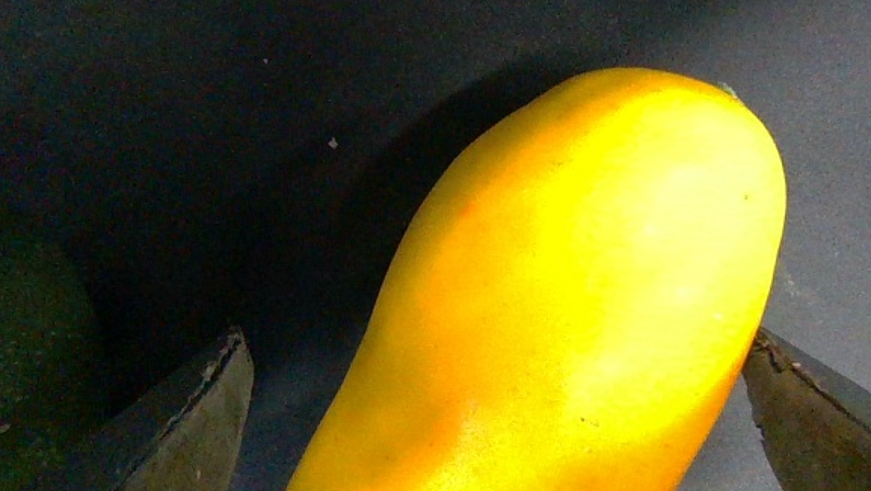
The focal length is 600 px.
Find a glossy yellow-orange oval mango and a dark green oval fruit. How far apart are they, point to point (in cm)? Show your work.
Glossy yellow-orange oval mango: pixel (554, 322), depth: about 8.5 cm
Dark green oval fruit: pixel (11, 354), depth: about 9.7 cm
Gap in the image plane: about 8.7 cm
Depth gap = 9.7 - 8.5 = 1.2 cm
Distance = sqrt(gap in the image plane^2 + depth gap^2) = sqrt(8.7^2 + 1.2^2) = 8.8 cm
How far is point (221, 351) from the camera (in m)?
0.088
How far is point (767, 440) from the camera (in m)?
0.093
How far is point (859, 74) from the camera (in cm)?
14.0
